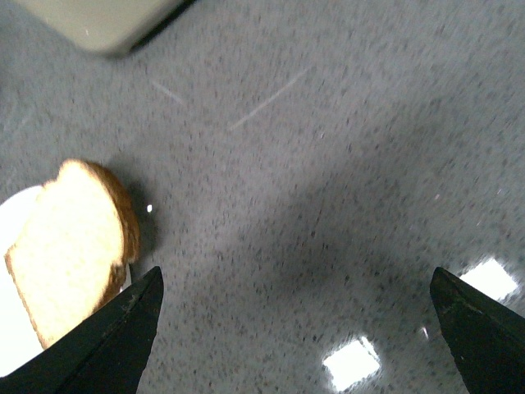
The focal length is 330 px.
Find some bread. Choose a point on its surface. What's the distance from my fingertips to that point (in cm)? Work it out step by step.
Where the fingertips would meet: pixel (288, 274), depth: about 10.0 cm
Bread: pixel (75, 245), depth: about 22.9 cm
Ahead = object depth - fingertip depth = 22.9 - 10.0 = 12.9 cm
Right of the fingertips: about -14.0 cm
Down from the fingertips: about 0.9 cm
Distance = sqrt(ahead^2 + right^2 + down^2) = sqrt(12.9^2 + (-14.0)^2 + 0.9^2) = 19.1 cm
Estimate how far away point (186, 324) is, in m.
0.226
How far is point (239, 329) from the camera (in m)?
0.213
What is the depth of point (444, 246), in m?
0.179
